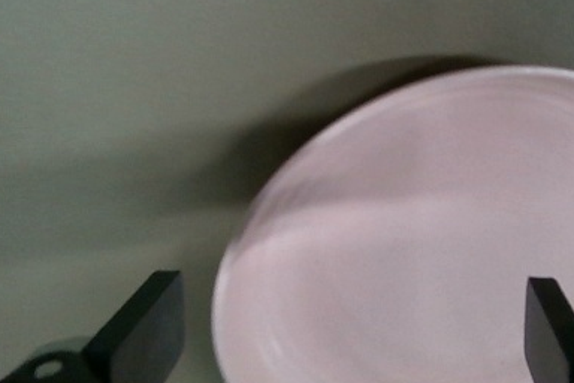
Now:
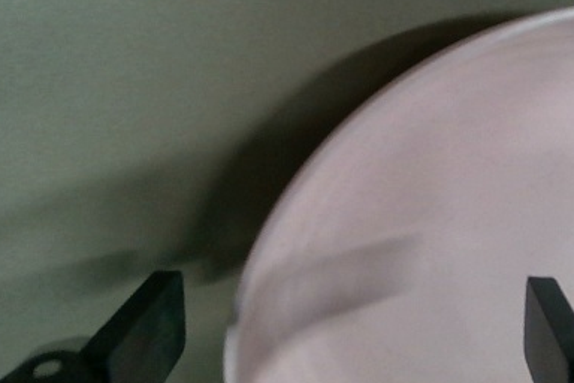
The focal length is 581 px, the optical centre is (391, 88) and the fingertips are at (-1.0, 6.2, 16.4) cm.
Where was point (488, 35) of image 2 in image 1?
[464, 72]
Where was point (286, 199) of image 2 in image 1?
[279, 175]
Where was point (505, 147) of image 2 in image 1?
[464, 164]
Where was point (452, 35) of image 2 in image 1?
[436, 67]
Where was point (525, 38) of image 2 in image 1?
[495, 80]
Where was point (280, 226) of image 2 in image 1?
[271, 197]
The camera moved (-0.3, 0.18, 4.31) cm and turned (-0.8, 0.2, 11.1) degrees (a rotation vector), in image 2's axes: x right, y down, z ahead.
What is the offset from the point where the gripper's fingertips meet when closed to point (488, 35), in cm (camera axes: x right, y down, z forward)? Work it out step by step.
Same point in image 1: (464, 72)
Lens distortion: small
Without the rotation = (464, 72) rotated by (0.8, -0.2, -11.1) degrees = (457, 50)
Shift in x = 457 − 488 = -31 px
Pixels from centre = 457 − 391 = 66 px
Depth = (focal length × move right − pixels from centre × move ahead) / shift = (581 × (-0.3) − 66 × 4.31) / (-31) = (-174.3 − 284.46) / (-31) = -458.76 / (-31) = 14.8 cm
Right of the camera = (x − centre x) × depth / focal length = (488 − 391) × 14.8 / 581 = 2.5 cm
Down from the camera = (y − centre y) × depth / focal length = (35 − 88) × 14.8 / 581 = -1.4 cm
From the fingertips = (right, down, depth) − fingertips = (2.5, -1.4, 14.8) − (-1.0, 6.2, 16.4) = (3.5, -7.6, -1.6) cm
Between the fingers? no
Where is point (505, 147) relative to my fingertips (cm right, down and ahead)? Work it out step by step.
Same point in image 1: (464, 164)
Lens distortion: small
Without the rotation = (464, 164) rotated by (0.8, -0.2, -11.1) degrees = (474, 141)
Shift in x = 474 − 505 = -31 px
Pixels from centre = 474 − 391 = 83 px
Depth = (focal length × move right − pixels from centre × move ahead) / shift = (581 × (-0.3) − 83 × 4.31) / (-31) = (-174.3 − 357.73) / (-31) = -532.03 / (-31) = 17.2 cm
Right of the camera = (x − centre x) × depth / focal length = (505 − 391) × 17.2 / 581 = 3.4 cm
Down from the camera = (y − centre y) × depth / focal length = (147 − 88) × 17.2 / 581 = 1.7 cm
From the fingertips = (right, down, depth) − fingertips = (3.4, 1.7, 17.2) − (-1.0, 6.2, 16.4) = (4.4, -4.5, 0.8) cm
Between the fingers? no
